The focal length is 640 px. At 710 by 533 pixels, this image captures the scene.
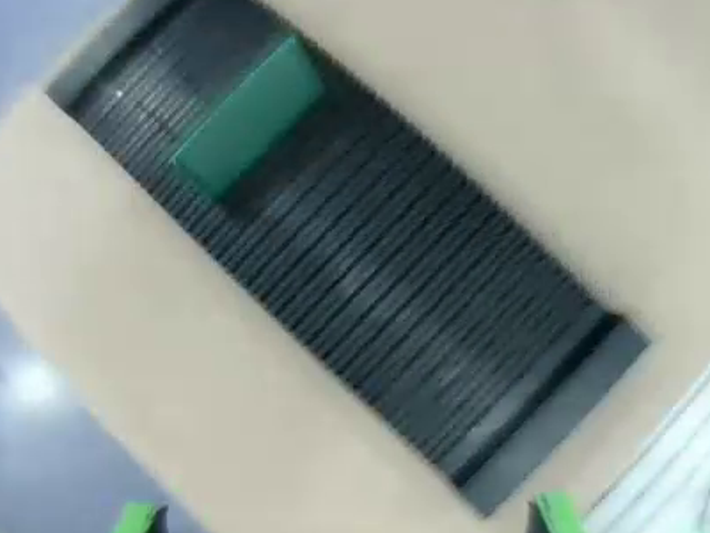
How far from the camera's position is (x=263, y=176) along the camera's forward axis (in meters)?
0.48

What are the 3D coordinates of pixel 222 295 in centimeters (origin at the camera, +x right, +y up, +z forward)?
(-10.2, -2.2, 48.7)

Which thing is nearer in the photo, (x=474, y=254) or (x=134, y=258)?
(x=474, y=254)

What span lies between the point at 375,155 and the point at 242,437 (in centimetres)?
23.6

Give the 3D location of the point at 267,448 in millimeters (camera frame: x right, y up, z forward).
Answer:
(-67, -137, 471)

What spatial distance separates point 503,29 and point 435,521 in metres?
0.40

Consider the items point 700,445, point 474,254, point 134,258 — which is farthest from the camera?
point 700,445

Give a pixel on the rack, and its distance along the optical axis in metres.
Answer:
[389, 306], 0.463 metres

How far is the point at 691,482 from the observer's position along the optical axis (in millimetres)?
588

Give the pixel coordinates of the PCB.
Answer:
(247,119)

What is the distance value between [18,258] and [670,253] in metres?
0.55

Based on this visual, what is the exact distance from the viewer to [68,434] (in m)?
1.41

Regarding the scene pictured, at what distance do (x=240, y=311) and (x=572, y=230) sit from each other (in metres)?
0.26

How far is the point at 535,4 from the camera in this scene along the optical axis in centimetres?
51.2

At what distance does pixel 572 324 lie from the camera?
44.8 centimetres

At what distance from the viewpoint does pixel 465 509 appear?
45.9cm

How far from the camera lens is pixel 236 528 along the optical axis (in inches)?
18.55

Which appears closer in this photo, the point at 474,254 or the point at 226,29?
the point at 474,254

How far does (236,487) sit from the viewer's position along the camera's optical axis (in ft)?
1.55
